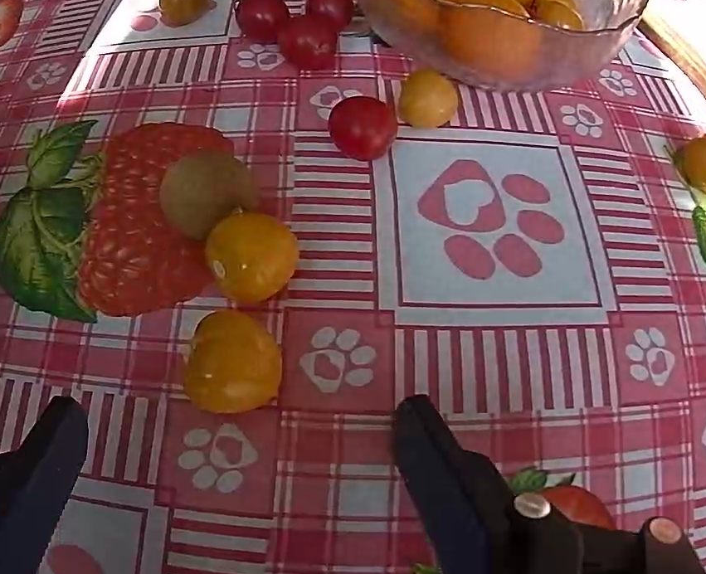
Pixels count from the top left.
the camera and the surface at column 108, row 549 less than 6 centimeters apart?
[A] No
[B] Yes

A

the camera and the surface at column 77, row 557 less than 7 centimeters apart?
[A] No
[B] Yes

A

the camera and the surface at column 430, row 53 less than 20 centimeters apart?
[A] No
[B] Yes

B

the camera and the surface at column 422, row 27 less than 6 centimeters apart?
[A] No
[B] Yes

A

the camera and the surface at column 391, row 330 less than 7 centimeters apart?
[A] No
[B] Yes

A

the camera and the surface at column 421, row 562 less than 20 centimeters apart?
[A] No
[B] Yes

B

